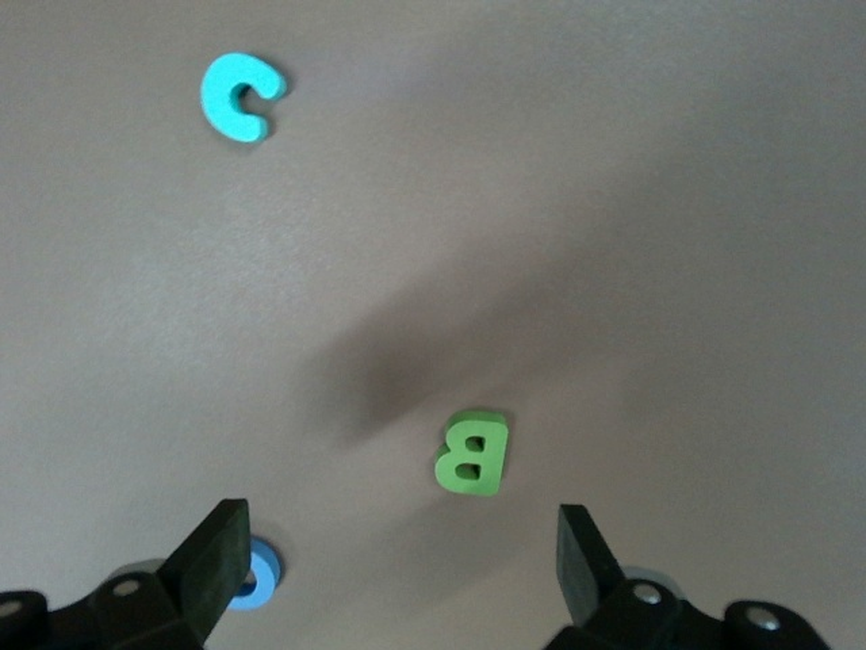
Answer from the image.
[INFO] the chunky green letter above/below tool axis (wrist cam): Up: 12 mm.
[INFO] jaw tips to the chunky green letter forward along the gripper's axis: 32 mm.
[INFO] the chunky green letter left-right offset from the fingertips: Right: 22 mm.
